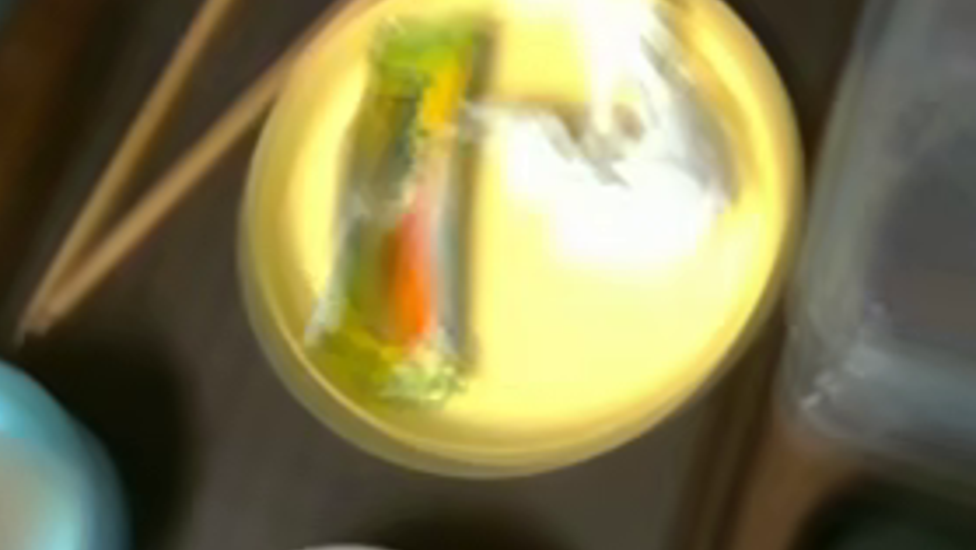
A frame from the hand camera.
how wide the yellow plate is, in centimeters? A rough figure will do. Just the number.
=> 20
Where along the depth axis is the yellow plate, counting from the camera, in centimeters? A rough figure will do. Just the number.
=> 38
